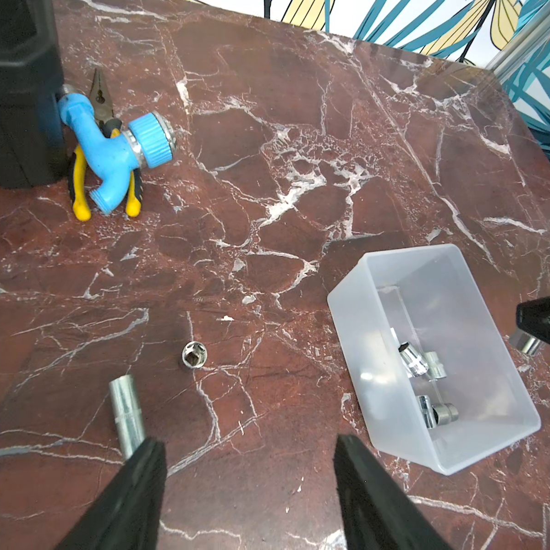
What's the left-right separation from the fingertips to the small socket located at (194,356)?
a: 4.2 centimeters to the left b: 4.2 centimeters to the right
a: 4.2 centimeters to the left
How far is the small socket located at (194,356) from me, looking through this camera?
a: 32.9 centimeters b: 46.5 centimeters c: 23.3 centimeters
c: 23.3 centimeters
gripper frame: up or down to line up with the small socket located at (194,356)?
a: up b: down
b: down
